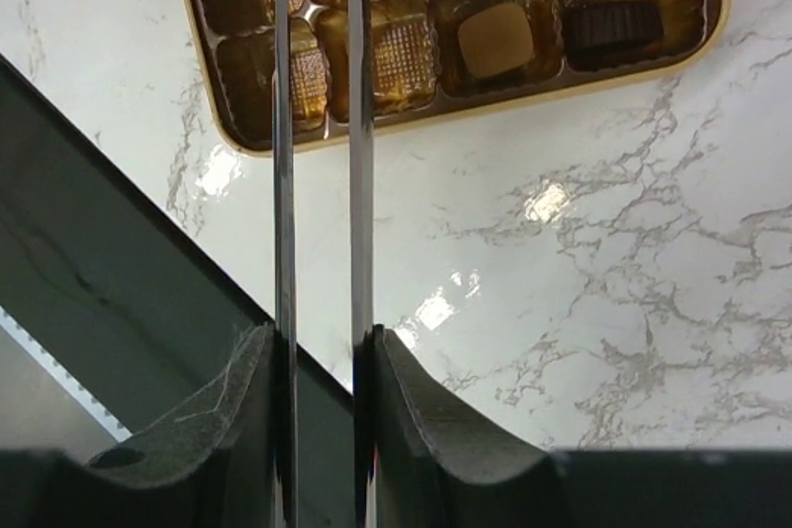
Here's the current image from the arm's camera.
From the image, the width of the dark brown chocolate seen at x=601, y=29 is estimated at 18 mm.
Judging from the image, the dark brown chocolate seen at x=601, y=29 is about 34 mm long.
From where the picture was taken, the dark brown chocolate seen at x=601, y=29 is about 216 mm away.
